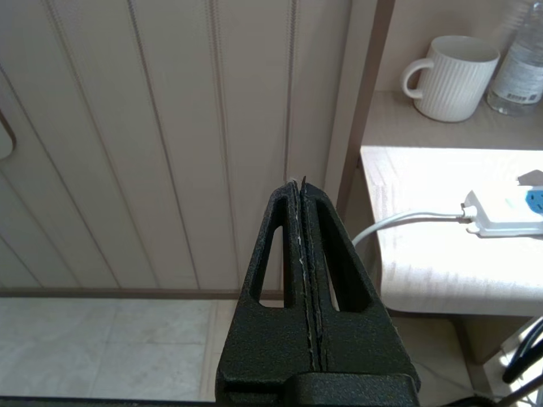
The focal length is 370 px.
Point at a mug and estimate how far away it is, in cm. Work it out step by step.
Position in the image: (449, 92)
Edge pixels: (426, 116), (466, 36)
Size in the image = √((466 - 426)² + (116 - 36)²) = 89 px
True size ≈ 12.3 cm
Distance from the camera = focal length × true size / size in the image = 370 × 12.3 / 89 = 51.1 cm
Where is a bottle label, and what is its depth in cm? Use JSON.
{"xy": [522, 79], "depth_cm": 50.9}
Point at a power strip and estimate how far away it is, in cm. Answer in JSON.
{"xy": [520, 211], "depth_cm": 38.5}
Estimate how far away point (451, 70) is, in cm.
48.3
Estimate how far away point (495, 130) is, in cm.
52.6
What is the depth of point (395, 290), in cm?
37.8
